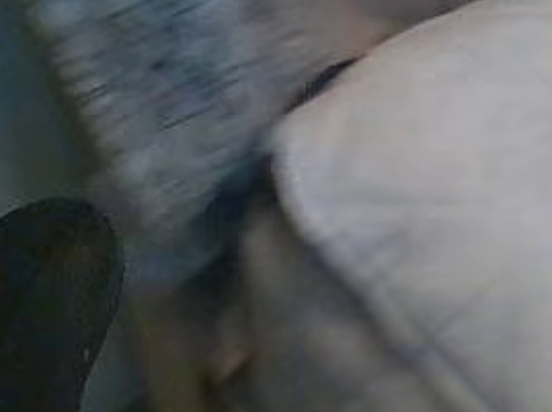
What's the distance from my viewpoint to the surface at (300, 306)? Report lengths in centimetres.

about 55.4 cm

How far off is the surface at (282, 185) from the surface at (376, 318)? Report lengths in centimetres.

about 9.8 cm

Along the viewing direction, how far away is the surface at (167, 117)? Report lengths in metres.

about 0.495 m

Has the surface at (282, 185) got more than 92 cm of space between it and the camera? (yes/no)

no

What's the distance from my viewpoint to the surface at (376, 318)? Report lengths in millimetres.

about 497 mm

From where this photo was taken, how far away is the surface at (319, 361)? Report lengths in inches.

about 22.0 in

